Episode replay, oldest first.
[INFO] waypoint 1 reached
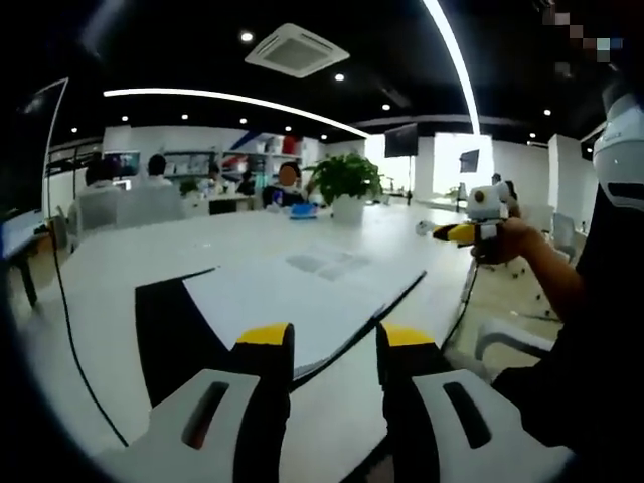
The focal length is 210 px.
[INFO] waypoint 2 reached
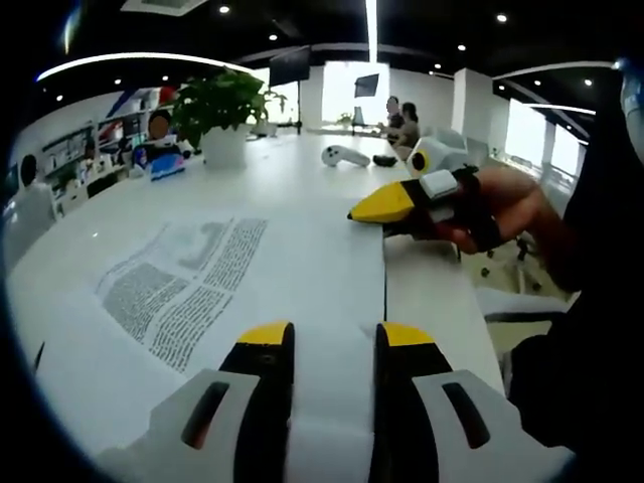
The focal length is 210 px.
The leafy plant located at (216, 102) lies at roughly 428 mm from the camera.
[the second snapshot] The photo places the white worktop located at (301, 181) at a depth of 420 mm.
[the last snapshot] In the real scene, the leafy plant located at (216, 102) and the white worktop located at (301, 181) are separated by 351 mm, point to point.
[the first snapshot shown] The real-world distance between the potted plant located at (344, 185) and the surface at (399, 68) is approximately 3179 mm.
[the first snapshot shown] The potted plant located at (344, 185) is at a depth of 866 mm.
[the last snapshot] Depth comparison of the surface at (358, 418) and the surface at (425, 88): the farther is the surface at (425, 88).
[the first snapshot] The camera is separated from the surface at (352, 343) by 216 mm.
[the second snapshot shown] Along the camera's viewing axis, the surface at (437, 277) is 180 mm out.
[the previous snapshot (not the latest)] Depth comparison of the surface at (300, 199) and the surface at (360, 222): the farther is the surface at (300, 199).
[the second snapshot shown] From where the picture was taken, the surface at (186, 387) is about 44 mm away.
